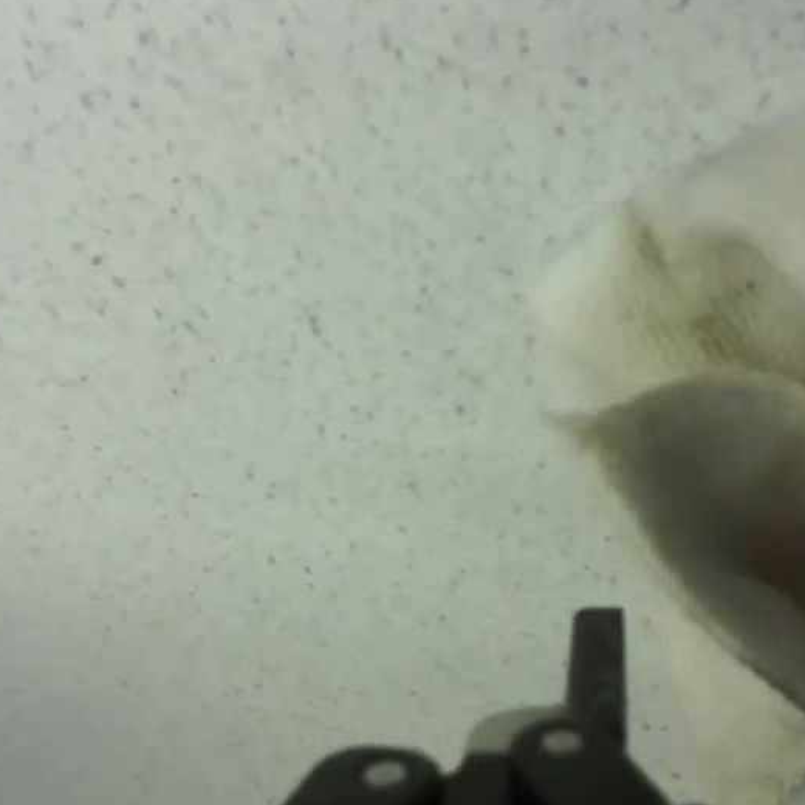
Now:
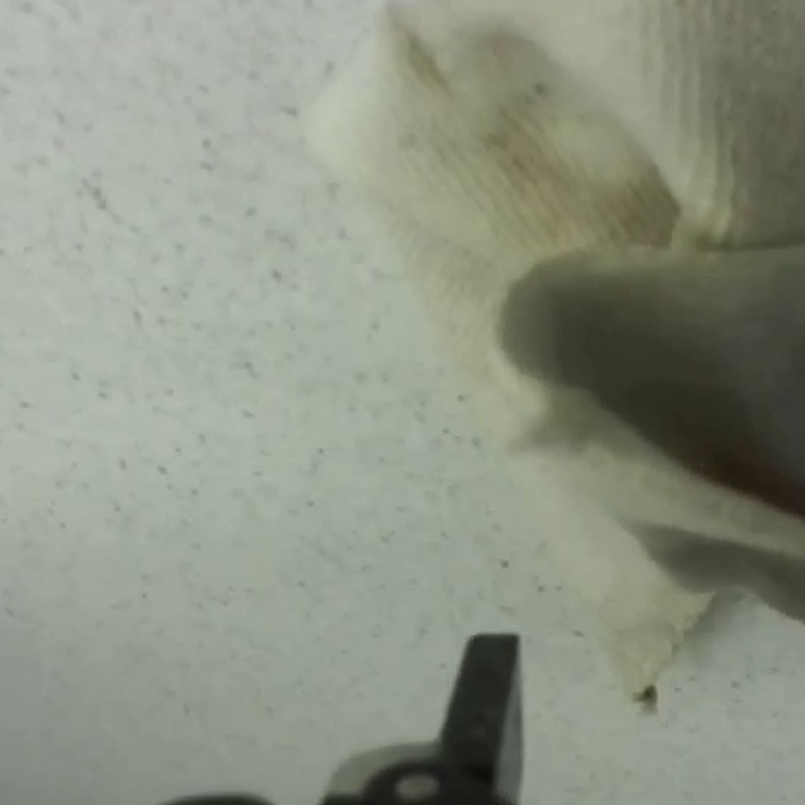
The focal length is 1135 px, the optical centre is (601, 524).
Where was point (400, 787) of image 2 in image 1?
on the gripper
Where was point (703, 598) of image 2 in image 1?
out of view
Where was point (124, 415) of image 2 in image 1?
[285, 516]
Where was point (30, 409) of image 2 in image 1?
[198, 499]
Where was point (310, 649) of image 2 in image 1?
hidden
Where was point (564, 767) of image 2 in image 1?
out of view
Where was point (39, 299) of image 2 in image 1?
[235, 404]
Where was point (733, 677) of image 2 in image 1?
out of view
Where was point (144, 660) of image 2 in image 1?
[241, 747]
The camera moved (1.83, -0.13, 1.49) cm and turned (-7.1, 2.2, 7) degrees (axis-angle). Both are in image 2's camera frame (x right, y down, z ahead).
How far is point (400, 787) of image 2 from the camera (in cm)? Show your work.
In image 1: it moves with the camera, so can't triangulate
Estimated depth ≈ 11.5 cm
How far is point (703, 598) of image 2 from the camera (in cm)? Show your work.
In image 1: out of view, so can't triangulate
Estimated depth ≈ 22.4 cm
